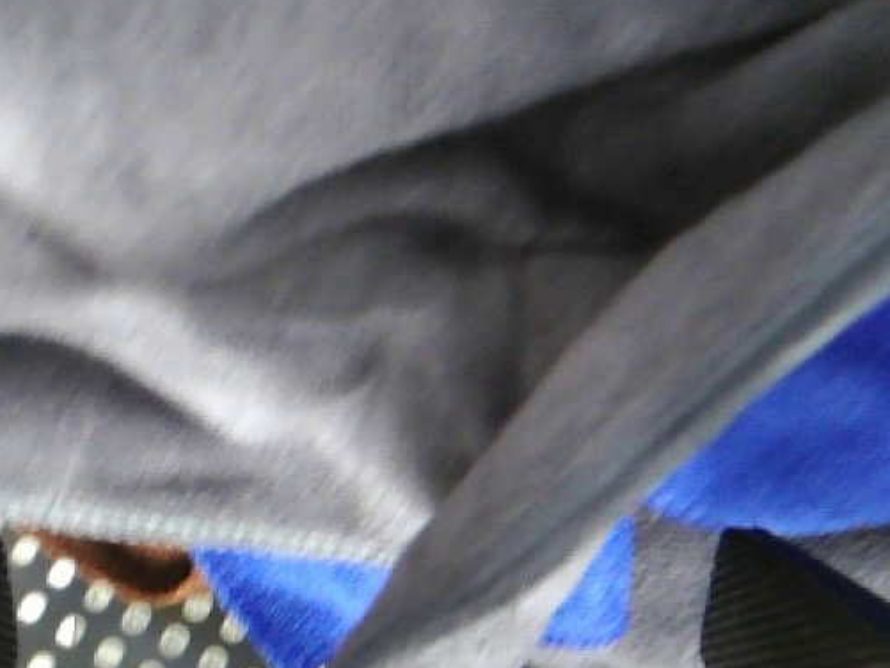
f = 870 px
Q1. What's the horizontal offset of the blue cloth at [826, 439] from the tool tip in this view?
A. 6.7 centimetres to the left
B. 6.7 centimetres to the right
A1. B

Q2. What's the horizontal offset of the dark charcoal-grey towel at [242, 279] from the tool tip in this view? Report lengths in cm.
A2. 1.6 centimetres to the left

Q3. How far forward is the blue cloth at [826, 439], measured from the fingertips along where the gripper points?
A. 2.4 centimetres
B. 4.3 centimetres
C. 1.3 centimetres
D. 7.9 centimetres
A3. C

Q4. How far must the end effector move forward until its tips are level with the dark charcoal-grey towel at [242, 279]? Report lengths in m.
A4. 0.013 metres

